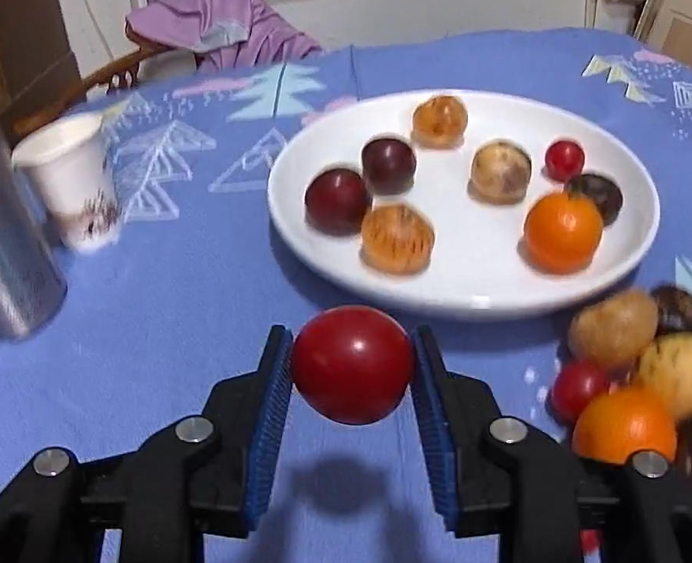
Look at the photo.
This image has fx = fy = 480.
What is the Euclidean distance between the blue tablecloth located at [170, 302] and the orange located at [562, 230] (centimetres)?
22.8
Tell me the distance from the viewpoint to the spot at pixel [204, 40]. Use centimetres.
97.0
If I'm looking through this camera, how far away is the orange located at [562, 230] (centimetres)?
23.5
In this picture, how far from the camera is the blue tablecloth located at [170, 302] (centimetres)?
27.6
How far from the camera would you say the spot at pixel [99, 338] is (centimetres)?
25.7
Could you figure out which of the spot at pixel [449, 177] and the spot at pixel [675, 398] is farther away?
spot at pixel [449, 177]
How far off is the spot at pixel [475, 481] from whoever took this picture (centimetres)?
7.3
